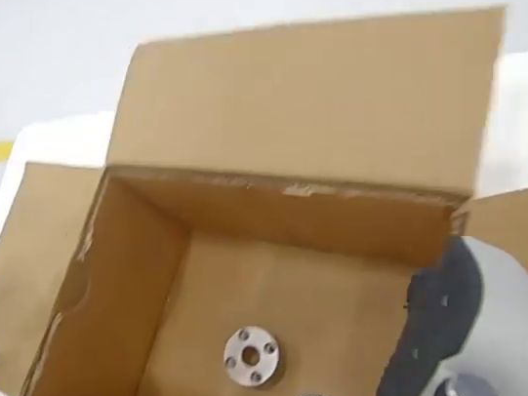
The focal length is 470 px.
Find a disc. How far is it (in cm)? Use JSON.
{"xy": [254, 358], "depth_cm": 46.0}
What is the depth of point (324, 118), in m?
0.32
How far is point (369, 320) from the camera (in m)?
0.42
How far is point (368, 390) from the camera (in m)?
0.40
